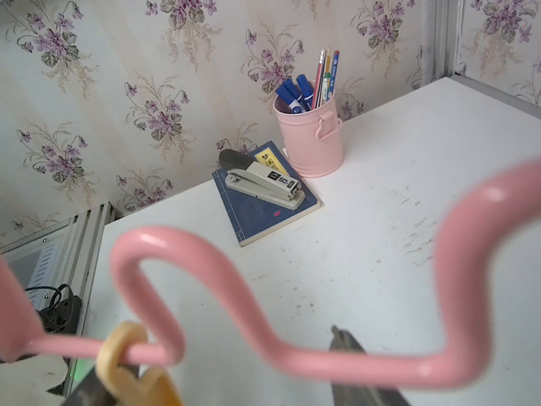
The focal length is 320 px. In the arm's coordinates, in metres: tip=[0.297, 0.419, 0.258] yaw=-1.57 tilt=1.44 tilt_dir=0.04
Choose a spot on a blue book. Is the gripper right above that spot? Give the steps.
Blue book: at (255, 216)
Spot straight below the gripper: (230, 347)
Offset right in the image ≈ -0.038 m, after correcting for the viewing angle (in raw pixels, the point is right of the landing spot)
Offset up in the image ≈ 0.306 m
Image right, in the arm's axes = (cos(yaw), sin(yaw)) = (cos(-1.57), sin(-1.57)) = (0.001, -1.000)
Image up, in the arm's axes = (-sin(yaw), cos(yaw)) = (1.000, 0.001)
Move = offset right * image right + offset up * image up = -0.038 * (0.001, -1.000) + 0.306 * (1.000, 0.001) = (0.306, 0.038) m
Goal = tip + move = (0.297, 0.419) + (0.306, 0.038) = (0.603, 0.457) m
Length of the move = sqrt(0.306^2 + 0.038^2) = 0.308 m
Lined up (within 0.02 m)? 0.308 >= 0.02, so no
